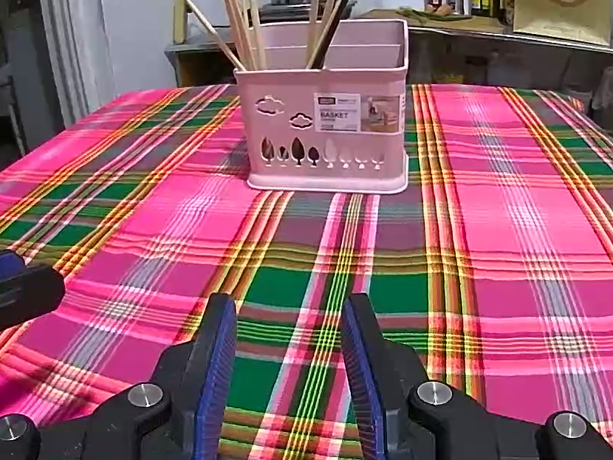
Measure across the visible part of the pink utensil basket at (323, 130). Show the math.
Real size ≈ 14.0 cm
Opposite edges: (241, 105), (405, 105)
Apparent size = 405 - 241 = 164 px
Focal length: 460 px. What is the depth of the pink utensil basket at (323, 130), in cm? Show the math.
Distance = focal length × real size / apparent size = 460 × 14.0 / 164 = 39.3 cm
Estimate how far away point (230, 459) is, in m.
0.18
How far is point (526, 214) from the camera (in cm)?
33.3
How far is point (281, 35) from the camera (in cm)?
43.7
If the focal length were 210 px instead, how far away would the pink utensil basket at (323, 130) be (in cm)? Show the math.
Distance = focal length × real size / apparent size = 210 × 14.0 / 164 = 17.9 cm
